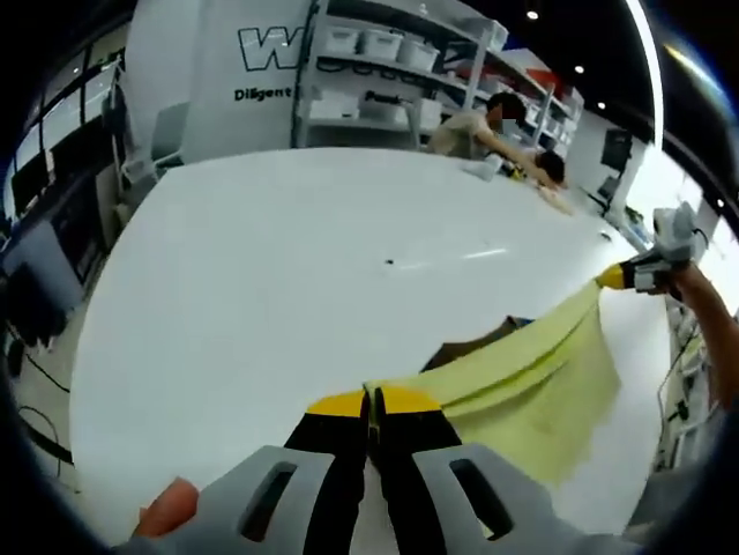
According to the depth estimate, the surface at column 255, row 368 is 19.5 cm from the camera.
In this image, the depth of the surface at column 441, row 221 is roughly 45.8 cm.
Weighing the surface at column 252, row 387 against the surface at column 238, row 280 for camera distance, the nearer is the surface at column 252, row 387.
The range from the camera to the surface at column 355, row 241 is 36.0 cm.
